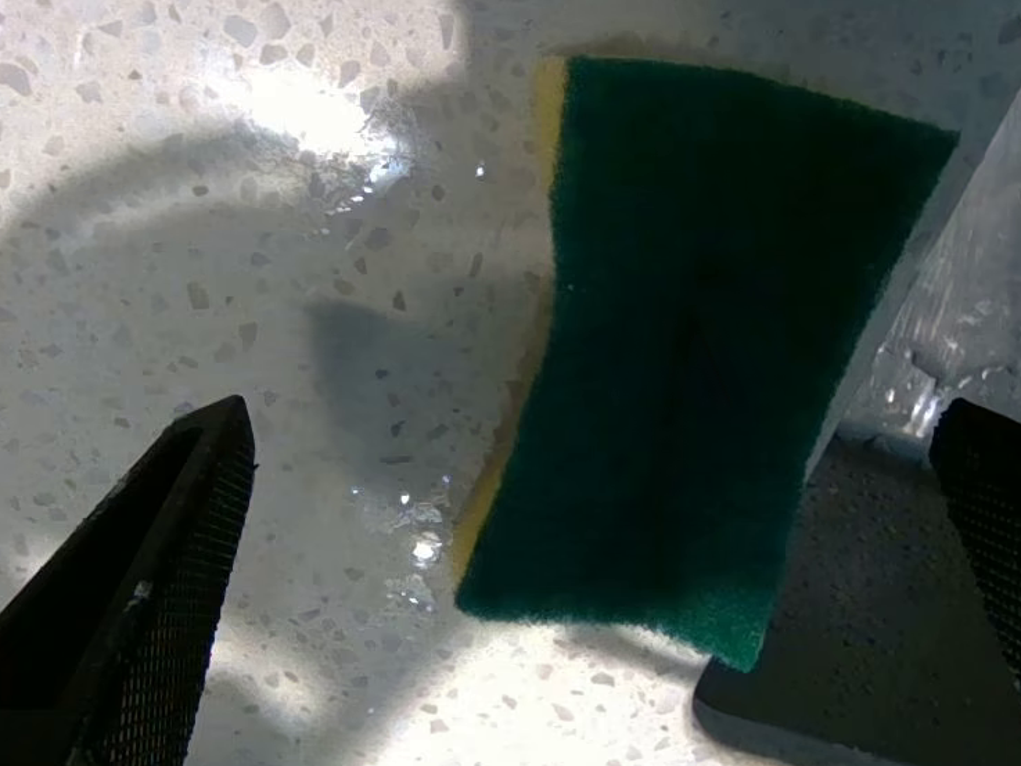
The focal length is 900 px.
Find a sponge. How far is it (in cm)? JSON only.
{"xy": [737, 183], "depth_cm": 13.3}
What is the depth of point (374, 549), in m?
0.175
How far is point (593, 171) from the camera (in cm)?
13.6
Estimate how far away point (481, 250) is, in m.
0.151
